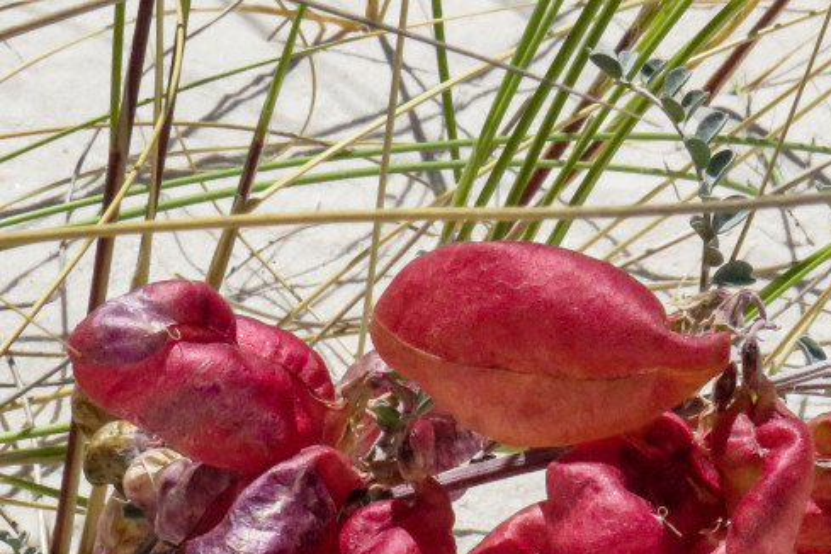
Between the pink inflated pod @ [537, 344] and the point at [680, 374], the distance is 2.1cm.
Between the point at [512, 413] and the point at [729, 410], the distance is 3.3cm.
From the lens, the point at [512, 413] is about 31.9cm away.
